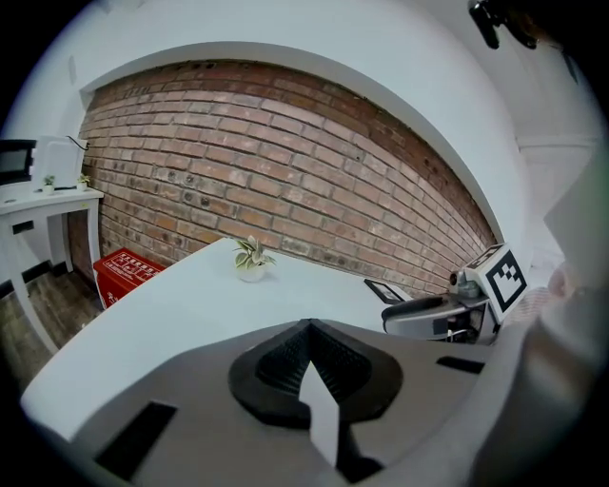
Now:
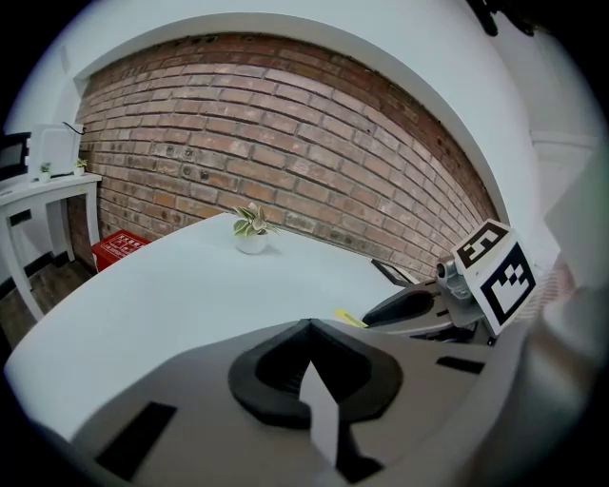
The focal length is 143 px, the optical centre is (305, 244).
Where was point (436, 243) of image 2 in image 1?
[427, 259]
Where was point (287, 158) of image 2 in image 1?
[283, 187]
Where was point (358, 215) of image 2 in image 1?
[350, 238]
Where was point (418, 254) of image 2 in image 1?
[410, 270]
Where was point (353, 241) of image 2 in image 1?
[346, 262]
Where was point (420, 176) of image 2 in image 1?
[408, 197]
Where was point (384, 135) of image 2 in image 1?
[373, 161]
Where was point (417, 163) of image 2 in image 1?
[405, 185]
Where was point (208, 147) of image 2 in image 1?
[208, 175]
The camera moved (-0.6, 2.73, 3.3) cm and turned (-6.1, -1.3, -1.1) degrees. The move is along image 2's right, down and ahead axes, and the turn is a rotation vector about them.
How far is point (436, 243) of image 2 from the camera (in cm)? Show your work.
In image 1: (427, 259)
Lens distortion: too large to triangulate
Depth ≈ 59.5 cm
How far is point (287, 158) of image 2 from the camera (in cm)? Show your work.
In image 1: (283, 187)
Lens distortion: too large to triangulate
Depth ≈ 41.4 cm
